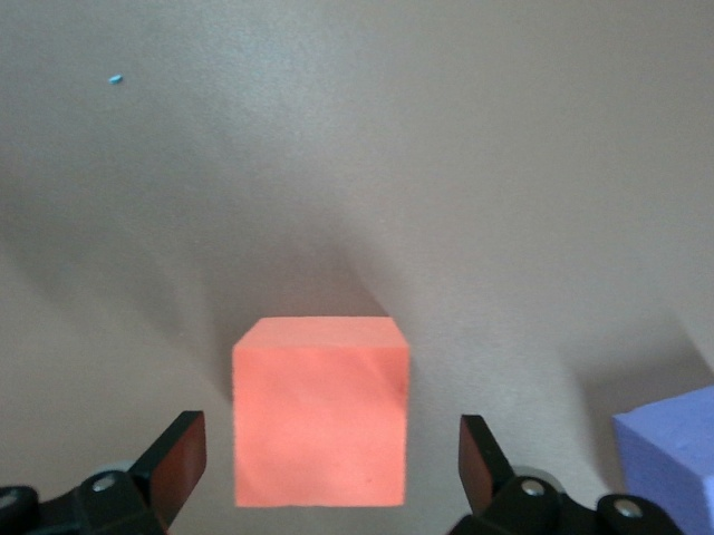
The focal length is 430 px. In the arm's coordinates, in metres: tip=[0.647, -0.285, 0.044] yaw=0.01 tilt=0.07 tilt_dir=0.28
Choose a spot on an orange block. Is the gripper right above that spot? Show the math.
Orange block: at (321, 410)
Where the gripper would land: (333, 435)
Gap right in the picture ≈ -0.003 m
Gap up in the picture ≈ 0.015 m
Picture right, in the arm's axes = (cos(yaw), sin(yaw)) = (cos(0.01), sin(0.01)) = (1.000, 0.010)
Picture up, in the arm's axes = (-sin(yaw), cos(yaw)) = (-0.010, 1.000)
Move = gap right × picture right + gap up × picture up = -0.003 × (1.000, 0.010) + 0.015 × (-0.010, 1.000) = (-0.003, 0.015) m
Goal = tip + move = (0.647, -0.285) + (-0.003, 0.015) = (0.644, -0.270) m
Distance to move = √((-0.003)² + 0.015²) = 0.015 m
Lined up (within 0.02 m)? 0.015 < 0.02, so yes
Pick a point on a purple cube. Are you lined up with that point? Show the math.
Purple cube: at (669, 458)
Where the gripper would land: (333, 435)
Gap right in the picture ≈ 0.142 m
Gap up in the picture ≈ -0.021 m
Picture right, in the arm's axes = (cos(yaw), sin(yaw)) = (cos(0.01), sin(0.01)) = (1.000, 0.010)
Picture up, in the arm's axes = (-sin(yaw), cos(yaw)) = (-0.010, 1.000)
Move = gap right × picture right + gap up × picture up = 0.142 × (1.000, 0.010) + (-0.021) × (-0.010, 1.000) = (0.142, -0.020) m
Goal = tip + move = (0.647, -0.285) + (0.142, -0.020) = (0.789, -0.305) m
Distance to move = √(0.142² + (-0.020)²) = 0.143 m
Lined up (within 0.02 m)? 0.143 ≥ 0.02, so no
